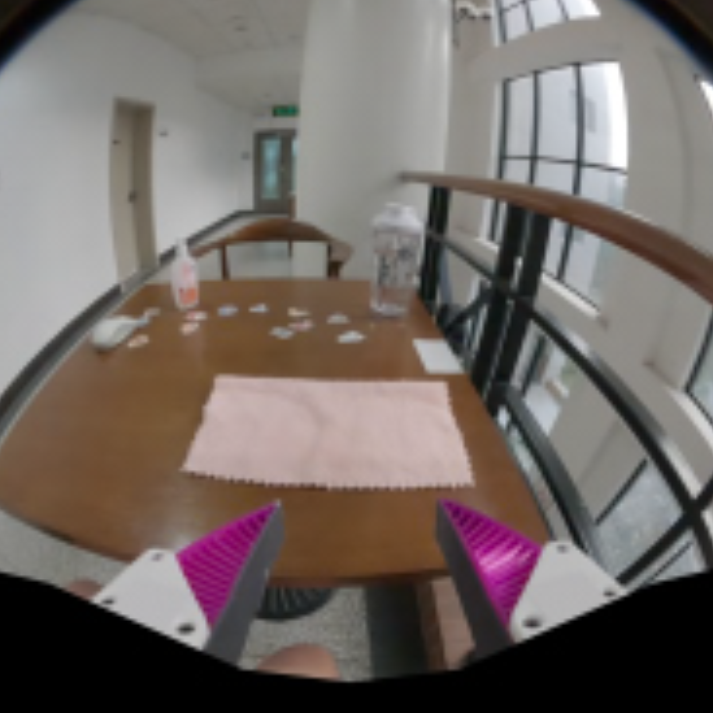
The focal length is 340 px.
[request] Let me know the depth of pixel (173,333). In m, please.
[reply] about 0.555 metres
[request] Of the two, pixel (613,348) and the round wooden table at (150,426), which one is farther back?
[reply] pixel (613,348)
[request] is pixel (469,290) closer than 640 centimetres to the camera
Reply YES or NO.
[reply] YES
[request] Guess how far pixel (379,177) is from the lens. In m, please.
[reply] about 1.532 metres
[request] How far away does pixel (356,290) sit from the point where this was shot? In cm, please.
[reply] about 77.5 centimetres
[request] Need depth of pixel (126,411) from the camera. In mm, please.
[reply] about 368 millimetres
